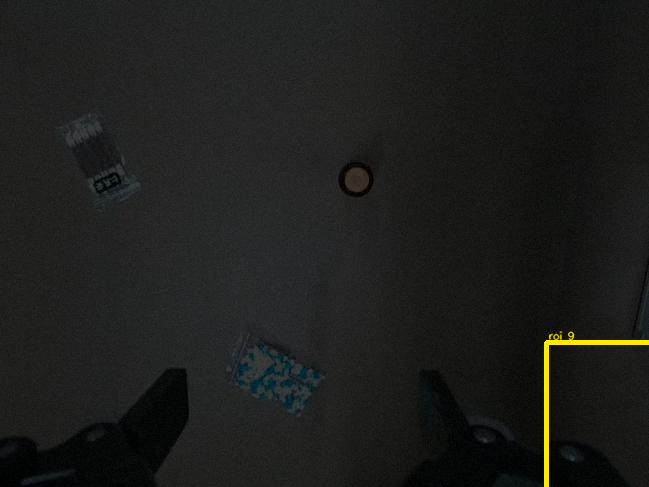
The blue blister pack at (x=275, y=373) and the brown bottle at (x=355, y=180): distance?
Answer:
0.330 meters.
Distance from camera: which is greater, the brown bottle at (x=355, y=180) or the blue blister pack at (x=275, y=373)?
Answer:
The blue blister pack.
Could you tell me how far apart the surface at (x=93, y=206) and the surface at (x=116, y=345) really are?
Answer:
0.220 meters.
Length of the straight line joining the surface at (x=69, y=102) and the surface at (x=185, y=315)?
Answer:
0.351 meters.
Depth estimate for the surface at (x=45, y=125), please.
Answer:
0.565 meters.
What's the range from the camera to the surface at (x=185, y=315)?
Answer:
0.608 meters.
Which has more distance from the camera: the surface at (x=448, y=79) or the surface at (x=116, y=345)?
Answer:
The surface at (x=116, y=345).
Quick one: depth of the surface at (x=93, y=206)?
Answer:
0.583 meters.
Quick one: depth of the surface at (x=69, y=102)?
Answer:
0.559 meters.
